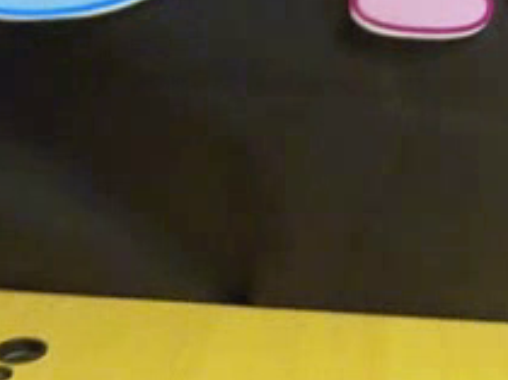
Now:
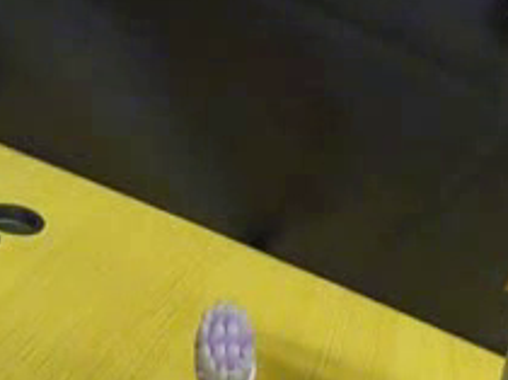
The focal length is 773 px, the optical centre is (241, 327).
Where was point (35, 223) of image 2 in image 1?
[39, 348]
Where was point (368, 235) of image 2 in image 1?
[328, 261]
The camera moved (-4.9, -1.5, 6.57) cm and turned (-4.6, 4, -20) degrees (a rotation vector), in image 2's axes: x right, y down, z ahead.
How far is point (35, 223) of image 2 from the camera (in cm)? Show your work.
In image 1: (39, 348)
Lens distortion: too large to triangulate
Estimated depth ≈ 61.9 cm
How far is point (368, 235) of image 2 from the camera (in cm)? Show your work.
In image 1: (328, 261)
Lens distortion: too large to triangulate
Estimated depth ≈ 67.5 cm
